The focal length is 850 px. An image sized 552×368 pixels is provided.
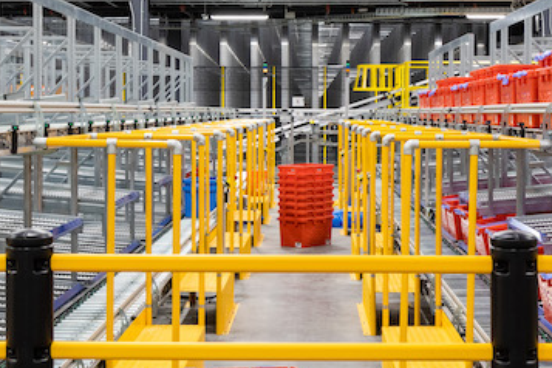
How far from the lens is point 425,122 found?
539 inches

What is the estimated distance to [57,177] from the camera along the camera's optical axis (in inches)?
500

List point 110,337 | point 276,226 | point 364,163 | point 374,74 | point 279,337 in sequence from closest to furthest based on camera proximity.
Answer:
point 110,337, point 279,337, point 364,163, point 276,226, point 374,74

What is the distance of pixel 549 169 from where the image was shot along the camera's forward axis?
11739 millimetres

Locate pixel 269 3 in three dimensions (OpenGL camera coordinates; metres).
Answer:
(-0.17, 4.78, -22.47)

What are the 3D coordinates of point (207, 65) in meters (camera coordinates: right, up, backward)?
(-2.07, 3.59, -25.72)

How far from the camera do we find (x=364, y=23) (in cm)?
2517

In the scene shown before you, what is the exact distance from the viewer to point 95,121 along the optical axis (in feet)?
27.2

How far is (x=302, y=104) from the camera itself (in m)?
25.1

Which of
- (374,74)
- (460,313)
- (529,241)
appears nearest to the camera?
(529,241)

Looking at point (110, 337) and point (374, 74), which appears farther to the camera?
point (374, 74)

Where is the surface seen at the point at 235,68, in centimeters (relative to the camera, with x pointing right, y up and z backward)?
(-122, 348, -2565)

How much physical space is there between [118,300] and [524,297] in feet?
14.5

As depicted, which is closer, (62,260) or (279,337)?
(62,260)

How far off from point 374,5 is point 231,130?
14692 mm

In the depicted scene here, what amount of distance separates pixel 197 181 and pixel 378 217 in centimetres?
404

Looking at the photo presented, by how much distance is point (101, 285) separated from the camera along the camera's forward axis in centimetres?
763

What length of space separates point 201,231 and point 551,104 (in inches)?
123

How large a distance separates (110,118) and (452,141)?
4700mm

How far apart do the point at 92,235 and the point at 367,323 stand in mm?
3314

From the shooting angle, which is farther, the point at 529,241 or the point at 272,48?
the point at 272,48

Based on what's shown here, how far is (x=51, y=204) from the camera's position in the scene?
965cm

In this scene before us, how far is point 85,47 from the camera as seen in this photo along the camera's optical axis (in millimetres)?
15818
